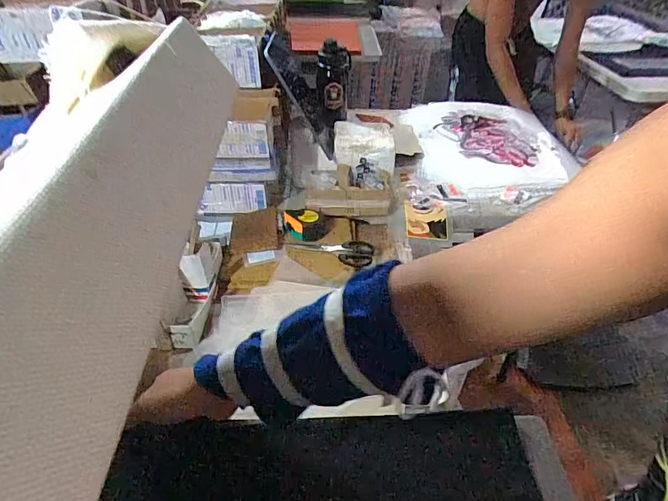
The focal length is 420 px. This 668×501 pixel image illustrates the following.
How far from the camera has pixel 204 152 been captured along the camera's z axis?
790 mm

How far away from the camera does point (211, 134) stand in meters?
0.764

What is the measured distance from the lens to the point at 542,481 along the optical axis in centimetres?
38.9

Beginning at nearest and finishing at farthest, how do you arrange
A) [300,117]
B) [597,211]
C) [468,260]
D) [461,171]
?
[597,211], [468,260], [300,117], [461,171]

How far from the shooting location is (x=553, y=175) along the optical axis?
121.9 centimetres

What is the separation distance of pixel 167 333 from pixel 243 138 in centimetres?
36.4

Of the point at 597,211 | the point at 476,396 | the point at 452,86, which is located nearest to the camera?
the point at 597,211

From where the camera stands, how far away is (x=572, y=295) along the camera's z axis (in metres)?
0.255

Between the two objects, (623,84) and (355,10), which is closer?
(623,84)

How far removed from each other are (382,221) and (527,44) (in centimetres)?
188.9

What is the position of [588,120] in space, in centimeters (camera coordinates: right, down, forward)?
(110.1, -56.1, 183.2)

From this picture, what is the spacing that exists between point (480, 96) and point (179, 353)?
1.871m

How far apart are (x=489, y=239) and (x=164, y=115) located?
60.1 centimetres

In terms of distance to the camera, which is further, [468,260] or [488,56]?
[488,56]

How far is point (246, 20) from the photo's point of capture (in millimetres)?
878

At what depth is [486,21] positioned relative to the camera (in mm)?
1524

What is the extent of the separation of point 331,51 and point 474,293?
0.925 m

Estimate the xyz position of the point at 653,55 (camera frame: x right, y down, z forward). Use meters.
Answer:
(1.495, -0.913, 1.978)

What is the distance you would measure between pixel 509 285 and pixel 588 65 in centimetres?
192.5

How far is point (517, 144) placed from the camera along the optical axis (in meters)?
1.194

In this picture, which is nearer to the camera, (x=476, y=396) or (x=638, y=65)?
(x=476, y=396)

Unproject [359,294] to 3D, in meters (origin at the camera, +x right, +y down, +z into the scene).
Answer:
(0.021, 0.036, 0.343)

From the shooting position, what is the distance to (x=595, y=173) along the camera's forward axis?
24.6 cm
